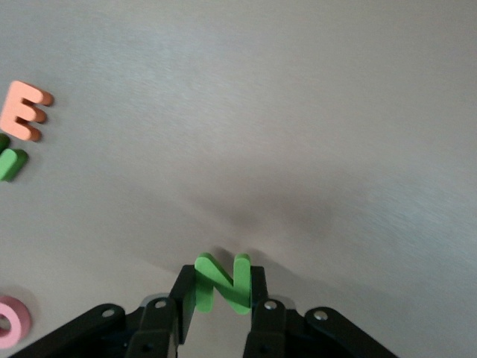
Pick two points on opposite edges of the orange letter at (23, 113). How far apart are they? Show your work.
Actual size ≈ 3.1 cm
Edges: (16, 137), (33, 86)
Size in pixels = √((33 − 16)² + (137 − 86)²) = 54 px
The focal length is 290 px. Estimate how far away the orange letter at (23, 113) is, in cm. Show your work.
Distance = focal length × actual size ÷ size in pixels = 290 × 3.1 ÷ 54 = 16.6 cm
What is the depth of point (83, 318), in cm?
10.6
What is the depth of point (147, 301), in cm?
17.9
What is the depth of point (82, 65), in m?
0.167
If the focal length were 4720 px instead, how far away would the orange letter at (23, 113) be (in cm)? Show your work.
Distance = focal length × actual size ÷ size in pixels = 4720 × 3.1 ÷ 54 = 271.0 cm
